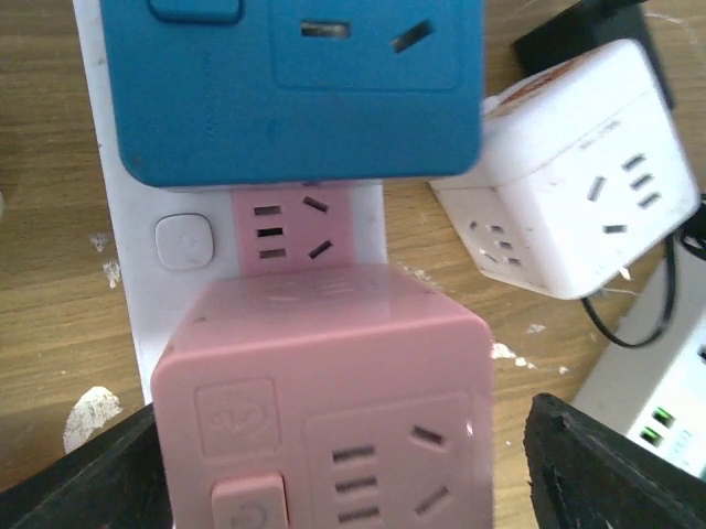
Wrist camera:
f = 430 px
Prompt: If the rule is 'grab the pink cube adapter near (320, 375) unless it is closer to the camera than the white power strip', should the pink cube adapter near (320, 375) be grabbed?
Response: no

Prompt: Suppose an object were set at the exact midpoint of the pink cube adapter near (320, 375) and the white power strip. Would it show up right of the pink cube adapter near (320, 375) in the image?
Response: no

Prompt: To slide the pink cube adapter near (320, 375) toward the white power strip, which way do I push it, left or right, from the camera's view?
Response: left

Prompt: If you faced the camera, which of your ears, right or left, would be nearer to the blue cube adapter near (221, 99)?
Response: right

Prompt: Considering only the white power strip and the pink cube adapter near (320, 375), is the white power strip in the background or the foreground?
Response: the background

